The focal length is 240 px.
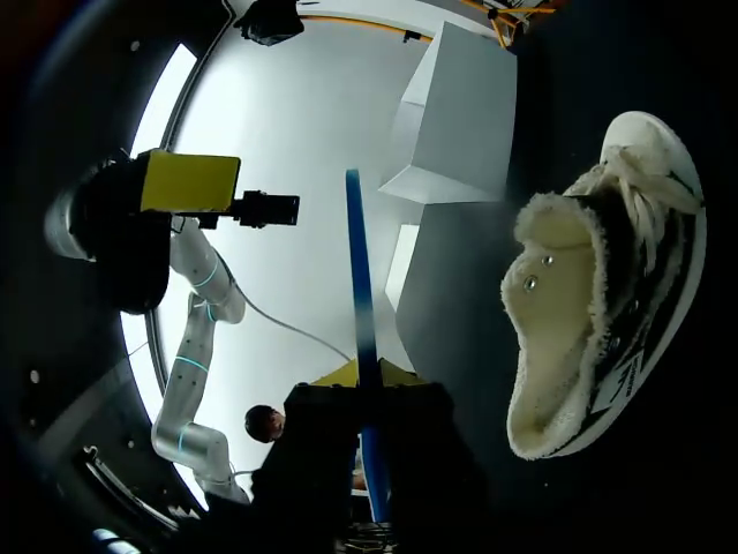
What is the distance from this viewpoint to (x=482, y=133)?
266mm

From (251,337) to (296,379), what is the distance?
457mm

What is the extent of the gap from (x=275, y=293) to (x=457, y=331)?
4.592 ft

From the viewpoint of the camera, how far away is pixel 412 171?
0.999 feet

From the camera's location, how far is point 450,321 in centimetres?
38.2

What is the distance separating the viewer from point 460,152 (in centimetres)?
27.3

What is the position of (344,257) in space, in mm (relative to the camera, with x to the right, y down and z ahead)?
(-169, -106, 1518)

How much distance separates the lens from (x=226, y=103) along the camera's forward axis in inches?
46.81

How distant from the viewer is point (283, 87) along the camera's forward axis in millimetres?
1198

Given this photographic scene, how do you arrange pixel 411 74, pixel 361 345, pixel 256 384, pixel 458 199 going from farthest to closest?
pixel 256 384
pixel 411 74
pixel 458 199
pixel 361 345

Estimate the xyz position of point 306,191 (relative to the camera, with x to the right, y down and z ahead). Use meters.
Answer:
(-0.402, -0.518, 1.402)

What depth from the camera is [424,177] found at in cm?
31.8

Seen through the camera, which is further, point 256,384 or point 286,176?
point 256,384

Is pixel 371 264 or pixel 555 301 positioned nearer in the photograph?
pixel 555 301

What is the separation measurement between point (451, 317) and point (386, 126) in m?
1.384

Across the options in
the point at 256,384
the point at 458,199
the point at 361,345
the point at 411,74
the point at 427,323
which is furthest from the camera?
the point at 256,384

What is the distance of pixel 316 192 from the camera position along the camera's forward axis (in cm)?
141.0

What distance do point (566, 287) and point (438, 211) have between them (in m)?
0.449

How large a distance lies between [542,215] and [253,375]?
2.000 m

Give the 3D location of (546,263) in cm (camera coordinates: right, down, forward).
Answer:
(10.1, -0.6, 11.3)

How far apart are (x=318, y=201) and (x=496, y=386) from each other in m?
1.407

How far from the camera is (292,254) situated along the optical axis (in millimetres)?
1481

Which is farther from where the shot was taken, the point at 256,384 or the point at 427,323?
the point at 256,384
